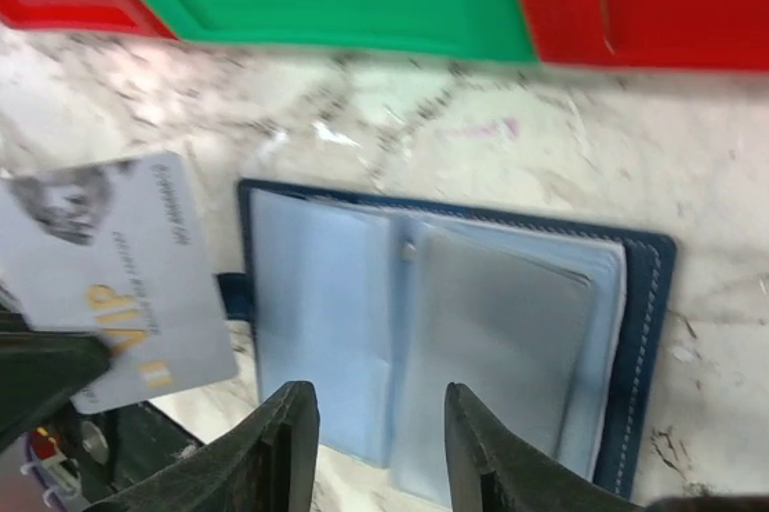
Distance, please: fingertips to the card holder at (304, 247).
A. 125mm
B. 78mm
B. 78mm
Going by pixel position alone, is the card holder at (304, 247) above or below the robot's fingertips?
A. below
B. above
B. above
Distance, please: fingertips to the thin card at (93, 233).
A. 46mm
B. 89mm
B. 89mm
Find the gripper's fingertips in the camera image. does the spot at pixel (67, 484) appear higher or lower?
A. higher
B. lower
B. lower
